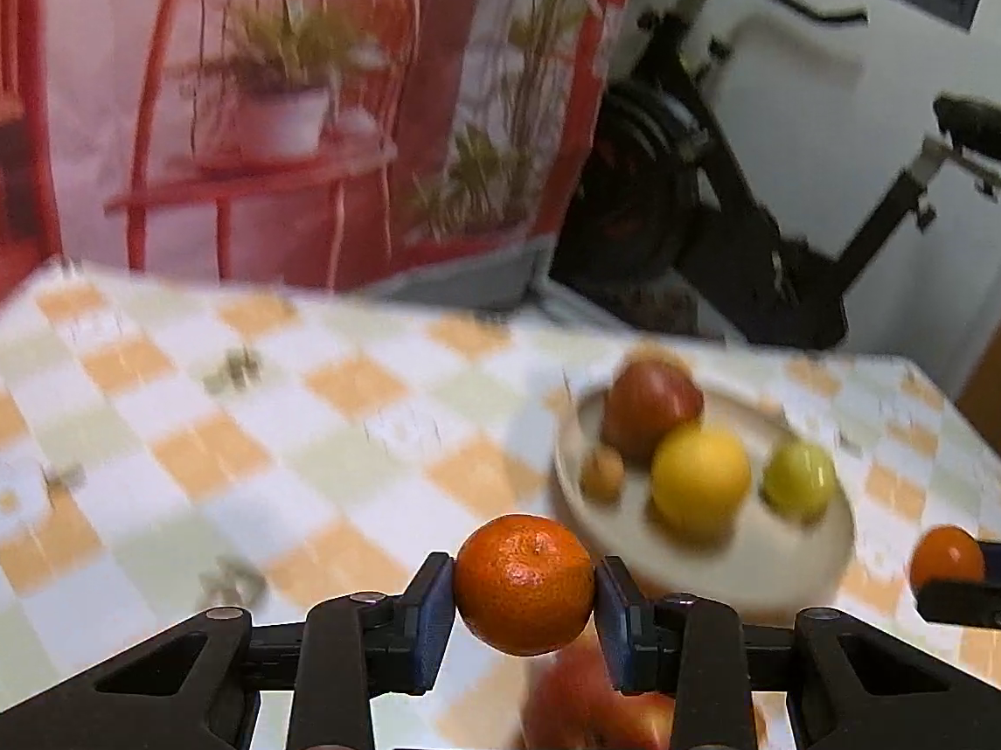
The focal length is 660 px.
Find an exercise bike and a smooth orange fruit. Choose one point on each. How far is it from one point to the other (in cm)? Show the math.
Exercise bike: pixel (657, 252), depth ≈ 139.5 cm
Smooth orange fruit: pixel (522, 579), depth ≈ 14.1 cm
Gap in the image plane ≈ 49.8 cm
Depth gap = 139.5 − 14.1 = 125.4 cm
Total distance = √(gap in the image plane² + depth gap²) = √(49.8² + 125.4²) = 134.9 cm
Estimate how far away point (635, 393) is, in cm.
38.2
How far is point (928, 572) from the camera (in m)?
0.225
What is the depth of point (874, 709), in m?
0.063
